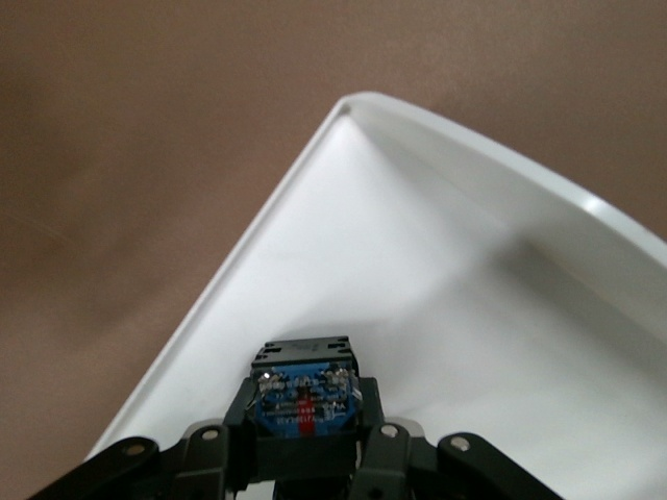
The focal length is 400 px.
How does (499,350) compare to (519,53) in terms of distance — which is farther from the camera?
(519,53)

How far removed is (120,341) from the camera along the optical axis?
236mm

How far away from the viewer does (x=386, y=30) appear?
220 mm

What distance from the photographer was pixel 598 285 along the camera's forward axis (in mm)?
155

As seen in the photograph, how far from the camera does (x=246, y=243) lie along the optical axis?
167 millimetres

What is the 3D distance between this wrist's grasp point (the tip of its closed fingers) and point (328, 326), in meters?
0.03

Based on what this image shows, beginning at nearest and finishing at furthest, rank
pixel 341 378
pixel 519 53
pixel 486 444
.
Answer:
pixel 486 444 < pixel 341 378 < pixel 519 53

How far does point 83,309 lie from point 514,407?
0.24 metres

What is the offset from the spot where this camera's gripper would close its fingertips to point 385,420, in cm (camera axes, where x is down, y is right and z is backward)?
(-0.3, 2.7, 2.9)

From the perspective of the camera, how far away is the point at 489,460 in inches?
3.95

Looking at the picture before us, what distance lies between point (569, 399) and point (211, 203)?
0.20 m

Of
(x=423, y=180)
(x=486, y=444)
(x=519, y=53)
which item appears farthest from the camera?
(x=519, y=53)

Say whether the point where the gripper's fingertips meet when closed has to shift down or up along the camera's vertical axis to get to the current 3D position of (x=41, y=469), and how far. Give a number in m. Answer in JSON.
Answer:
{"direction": "down", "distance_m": 0.073}

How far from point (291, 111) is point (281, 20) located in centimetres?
5.0

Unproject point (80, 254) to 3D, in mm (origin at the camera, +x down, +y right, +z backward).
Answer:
(2, -148, -231)

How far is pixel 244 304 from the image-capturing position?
168mm

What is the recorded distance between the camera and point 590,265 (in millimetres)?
147

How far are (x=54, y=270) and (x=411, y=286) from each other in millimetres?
205

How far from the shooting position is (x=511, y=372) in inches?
6.86

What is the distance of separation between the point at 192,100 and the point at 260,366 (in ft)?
0.52

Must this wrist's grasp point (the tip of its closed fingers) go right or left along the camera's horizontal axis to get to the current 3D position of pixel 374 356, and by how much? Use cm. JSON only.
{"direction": "right", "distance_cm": 2.8}

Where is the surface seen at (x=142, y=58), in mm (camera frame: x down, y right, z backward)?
(-107, -107, -221)

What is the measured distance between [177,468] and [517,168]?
13.1 centimetres

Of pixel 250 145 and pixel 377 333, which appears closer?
pixel 377 333

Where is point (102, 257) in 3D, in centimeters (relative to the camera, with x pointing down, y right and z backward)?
(0.4, -13.5, -23.2)

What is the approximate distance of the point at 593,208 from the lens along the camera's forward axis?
11.1cm

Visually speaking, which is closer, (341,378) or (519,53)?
(341,378)
